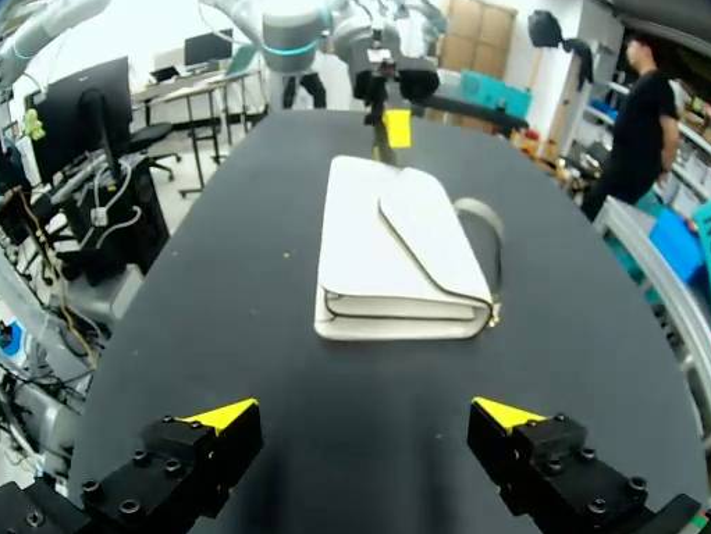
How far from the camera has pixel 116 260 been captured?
32.17 inches

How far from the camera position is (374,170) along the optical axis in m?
0.31

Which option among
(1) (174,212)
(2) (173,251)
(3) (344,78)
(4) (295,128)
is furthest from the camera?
(3) (344,78)

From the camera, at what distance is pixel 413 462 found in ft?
0.51

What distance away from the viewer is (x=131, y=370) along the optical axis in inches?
6.84

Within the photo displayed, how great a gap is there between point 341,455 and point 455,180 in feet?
1.45

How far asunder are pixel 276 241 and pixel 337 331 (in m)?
0.13

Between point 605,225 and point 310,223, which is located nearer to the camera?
point 310,223

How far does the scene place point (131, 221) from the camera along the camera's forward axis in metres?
0.95

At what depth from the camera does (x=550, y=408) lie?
184mm

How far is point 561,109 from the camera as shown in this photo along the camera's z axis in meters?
2.41

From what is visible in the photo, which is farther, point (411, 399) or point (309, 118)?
point (309, 118)

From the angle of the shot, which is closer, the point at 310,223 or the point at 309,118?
the point at 310,223

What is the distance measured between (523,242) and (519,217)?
0.07 meters

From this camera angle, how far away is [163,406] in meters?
0.16

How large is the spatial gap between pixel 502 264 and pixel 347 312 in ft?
0.68

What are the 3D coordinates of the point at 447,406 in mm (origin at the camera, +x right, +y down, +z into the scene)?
(65, 98, 186)

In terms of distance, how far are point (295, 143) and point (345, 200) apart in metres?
0.33

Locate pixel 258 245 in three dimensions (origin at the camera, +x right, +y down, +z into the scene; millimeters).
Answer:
(-100, -23, 293)

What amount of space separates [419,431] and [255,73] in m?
2.30

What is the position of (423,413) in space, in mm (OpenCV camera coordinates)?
(47, 100, 181)

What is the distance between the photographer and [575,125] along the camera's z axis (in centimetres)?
248.0

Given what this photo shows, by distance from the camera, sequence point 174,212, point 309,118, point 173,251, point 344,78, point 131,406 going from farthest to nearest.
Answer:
point 344,78 → point 174,212 → point 309,118 → point 173,251 → point 131,406
